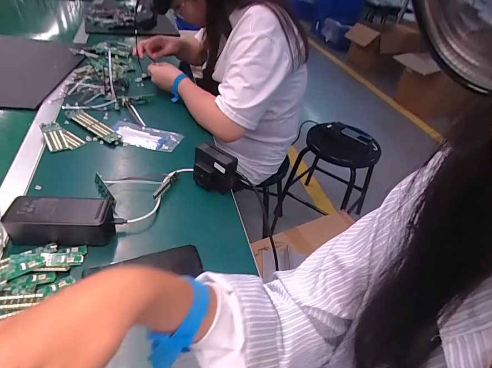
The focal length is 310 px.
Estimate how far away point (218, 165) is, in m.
0.54
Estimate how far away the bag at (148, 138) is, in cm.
67.0
